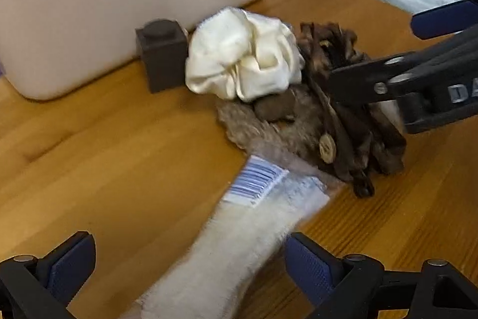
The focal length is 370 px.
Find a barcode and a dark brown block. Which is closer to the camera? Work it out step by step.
Barcode: pixel (255, 181), depth: about 18.2 cm
Dark brown block: pixel (163, 54), depth: about 24.9 cm
Compare the depths: 18.2 < 24.9
Closer: barcode
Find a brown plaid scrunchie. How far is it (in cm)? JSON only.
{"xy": [352, 122], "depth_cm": 17.6}
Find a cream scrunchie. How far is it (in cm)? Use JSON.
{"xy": [244, 59], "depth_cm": 19.5}
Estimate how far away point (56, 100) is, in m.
0.277
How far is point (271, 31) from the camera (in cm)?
20.2
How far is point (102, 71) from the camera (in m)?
0.283
